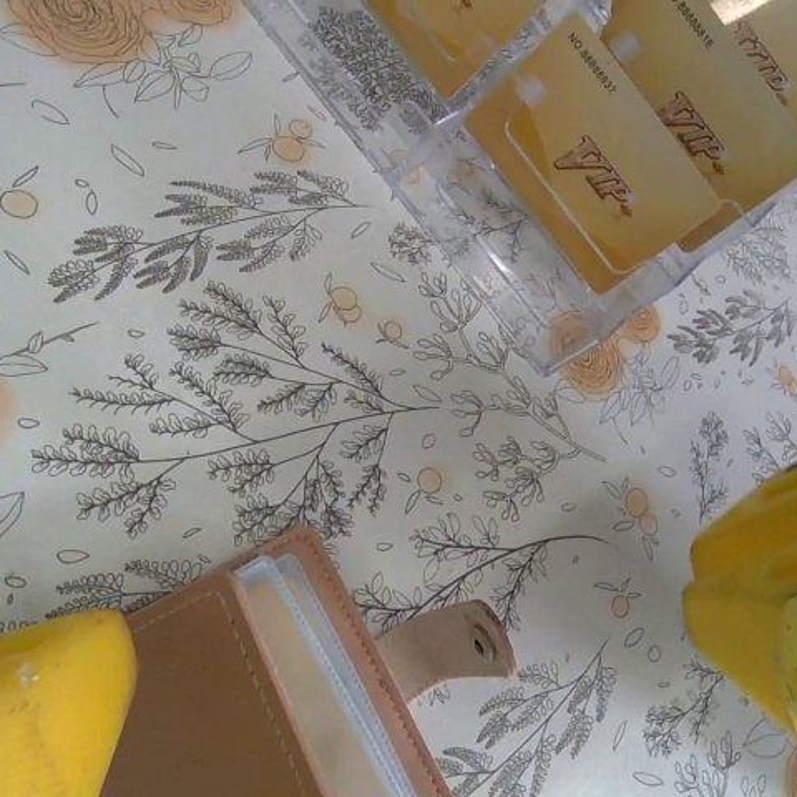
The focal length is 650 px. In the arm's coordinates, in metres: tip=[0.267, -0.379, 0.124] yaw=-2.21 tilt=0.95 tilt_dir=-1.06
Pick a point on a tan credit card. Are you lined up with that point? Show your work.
Tan credit card: pixel (588, 153)
Spot straight below the gripper: (269, 652)
Gap right in the picture ≈ 0.088 m
Gap up in the picture ≈ 0.167 m
Picture right, in the arm's axes = (cos(yaw), sin(yaw)) = (cos(-2.21), sin(-2.21)) = (-0.597, -0.803)
Picture up, in the arm's axes = (-sin(yaw), cos(yaw)) = (0.803, -0.597)
Move = gap right * picture right + gap up * picture up = 0.088 * (-0.597, -0.803) + 0.167 * (0.803, -0.597) = (0.082, -0.170) m
Goal = tip + move = (0.267, -0.379) + (0.082, -0.170) = (0.349, -0.549) m
Length of the move = sqrt(0.082^2 + (-0.170)^2) = 0.189 m
Lined up (within 0.02 m)? 0.189 >= 0.02, so no
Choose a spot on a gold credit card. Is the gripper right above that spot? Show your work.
Gold credit card: pixel (673, 45)
Spot straight below the gripper: (269, 652)
Gap right in the picture ≈ 0.101 m
Gap up in the picture ≈ 0.195 m
Picture right, in the arm's axes = (cos(yaw), sin(yaw)) = (cos(-2.21), sin(-2.21)) = (-0.597, -0.803)
Picture up, in the arm's axes = (-sin(yaw), cos(yaw)) = (0.803, -0.597)
Move = gap right * picture right + gap up * picture up = 0.101 * (-0.597, -0.803) + 0.195 * (0.803, -0.597) = (0.096, -0.198) m
Goal = tip + move = (0.267, -0.379) + (0.096, -0.198) = (0.363, -0.577) m
Length of the move = sqrt(0.096^2 + (-0.198)^2) = 0.220 m
Lined up (within 0.02 m)? 0.220 >= 0.02, so no
